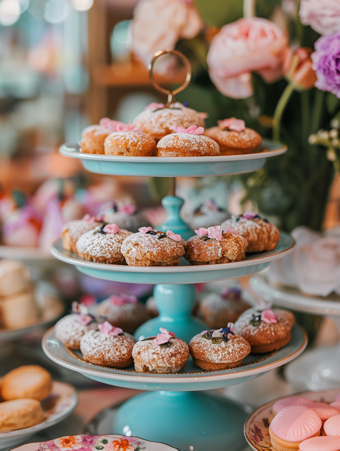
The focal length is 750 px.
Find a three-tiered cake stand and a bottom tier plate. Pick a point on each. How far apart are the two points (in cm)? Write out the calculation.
Three-tiered cake stand: pixel (176, 302), depth ≈ 77.7 cm
Bottom tier plate: pixel (176, 379), depth ≈ 66.7 cm
Offset across the image ≈ 5.8 cm
Depth offset = 77.7 - 66.7 = 11.0 cm
Straight-line distance = √(offset across the image² + depth offset²) = √(5.8² + 11.0²) = 12.4 cm
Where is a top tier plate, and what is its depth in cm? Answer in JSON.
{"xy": [174, 163], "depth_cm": 67.3}
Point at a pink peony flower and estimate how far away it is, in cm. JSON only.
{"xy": [246, 55], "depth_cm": 80.2}
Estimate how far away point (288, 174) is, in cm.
91.3
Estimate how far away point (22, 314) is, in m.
0.931
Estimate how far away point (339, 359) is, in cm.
86.1
